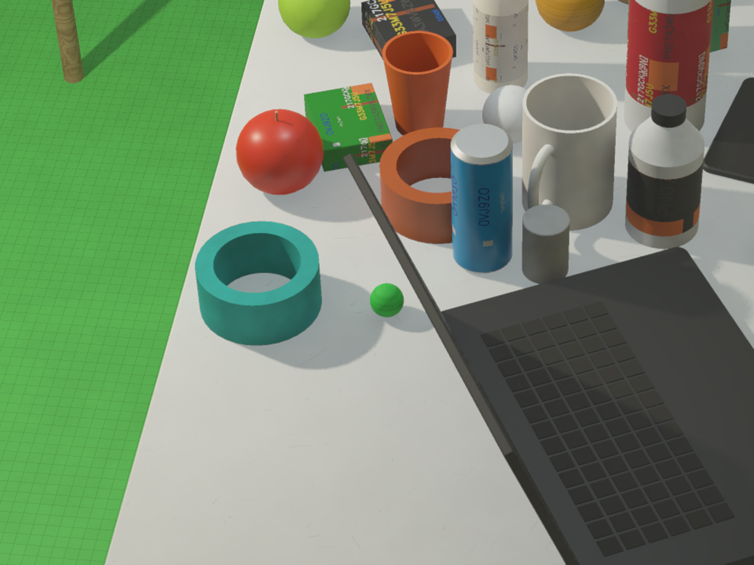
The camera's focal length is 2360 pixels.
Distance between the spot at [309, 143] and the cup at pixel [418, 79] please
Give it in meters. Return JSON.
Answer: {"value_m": 0.12}
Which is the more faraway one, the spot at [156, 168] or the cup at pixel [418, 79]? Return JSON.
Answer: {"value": "spot at [156, 168]"}
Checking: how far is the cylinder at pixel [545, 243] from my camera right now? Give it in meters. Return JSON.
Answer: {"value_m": 2.03}
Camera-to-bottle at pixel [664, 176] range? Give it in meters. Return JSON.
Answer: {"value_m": 2.04}
